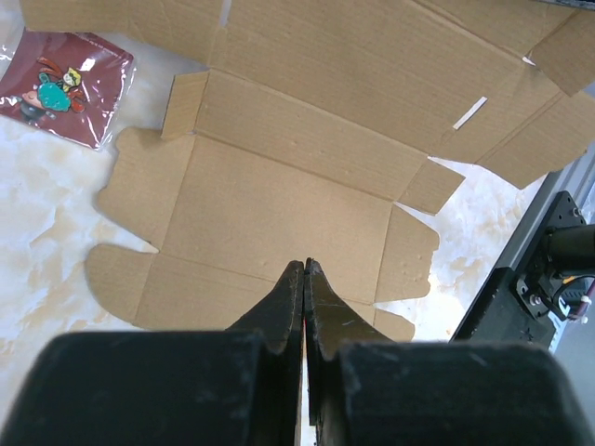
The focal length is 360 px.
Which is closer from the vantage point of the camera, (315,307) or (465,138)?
(315,307)

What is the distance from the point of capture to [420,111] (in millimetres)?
258

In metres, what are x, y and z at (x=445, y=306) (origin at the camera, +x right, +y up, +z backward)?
(0.149, -0.086, -0.377)

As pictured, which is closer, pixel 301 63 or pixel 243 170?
pixel 301 63

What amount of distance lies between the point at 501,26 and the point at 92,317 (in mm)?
297

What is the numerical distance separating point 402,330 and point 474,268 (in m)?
0.133

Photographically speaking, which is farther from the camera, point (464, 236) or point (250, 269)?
point (464, 236)

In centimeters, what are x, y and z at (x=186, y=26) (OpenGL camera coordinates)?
(-6.9, 11.7, -21.3)

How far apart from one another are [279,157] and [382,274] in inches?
5.64

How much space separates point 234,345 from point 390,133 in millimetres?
264

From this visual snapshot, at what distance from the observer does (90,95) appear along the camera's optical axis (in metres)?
0.231

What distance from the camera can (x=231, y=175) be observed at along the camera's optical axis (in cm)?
28.0

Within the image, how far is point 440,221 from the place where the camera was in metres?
0.389

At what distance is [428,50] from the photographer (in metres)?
0.218

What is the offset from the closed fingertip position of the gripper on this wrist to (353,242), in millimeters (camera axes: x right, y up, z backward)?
(44, 3, -171)

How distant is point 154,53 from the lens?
0.263 metres

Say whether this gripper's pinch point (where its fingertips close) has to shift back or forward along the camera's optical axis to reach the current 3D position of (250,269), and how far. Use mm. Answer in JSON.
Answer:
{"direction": "forward", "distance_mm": 127}

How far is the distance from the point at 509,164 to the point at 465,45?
0.126 meters

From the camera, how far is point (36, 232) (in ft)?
0.704

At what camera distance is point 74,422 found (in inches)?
1.17

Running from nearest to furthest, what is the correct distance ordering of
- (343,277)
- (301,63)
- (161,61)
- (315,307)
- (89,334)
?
(89,334), (315,307), (301,63), (161,61), (343,277)

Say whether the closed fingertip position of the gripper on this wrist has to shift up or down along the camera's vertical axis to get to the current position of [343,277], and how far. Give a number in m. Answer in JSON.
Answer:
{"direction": "down", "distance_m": 0.027}

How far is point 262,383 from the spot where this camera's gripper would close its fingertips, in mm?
108

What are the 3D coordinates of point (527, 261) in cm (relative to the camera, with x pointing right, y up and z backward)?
(27.8, -4.7, -44.4)

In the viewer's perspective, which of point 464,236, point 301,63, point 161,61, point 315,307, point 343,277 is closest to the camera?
point 315,307

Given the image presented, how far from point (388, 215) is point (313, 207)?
0.251ft

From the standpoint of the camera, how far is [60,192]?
0.733 ft
